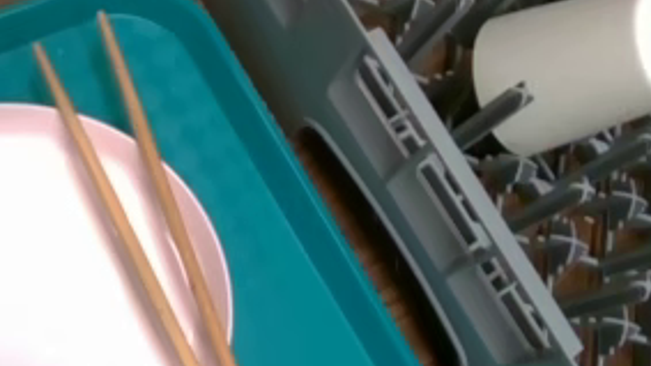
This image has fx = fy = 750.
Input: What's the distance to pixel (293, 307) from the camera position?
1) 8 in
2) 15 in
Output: 2
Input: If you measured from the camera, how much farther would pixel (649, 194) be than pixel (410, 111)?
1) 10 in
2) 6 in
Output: 2
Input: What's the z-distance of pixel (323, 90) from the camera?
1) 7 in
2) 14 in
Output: 2
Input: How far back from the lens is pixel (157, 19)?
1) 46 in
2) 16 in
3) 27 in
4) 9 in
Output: 2
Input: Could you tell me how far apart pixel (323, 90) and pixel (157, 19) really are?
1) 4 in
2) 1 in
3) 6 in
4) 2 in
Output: 1
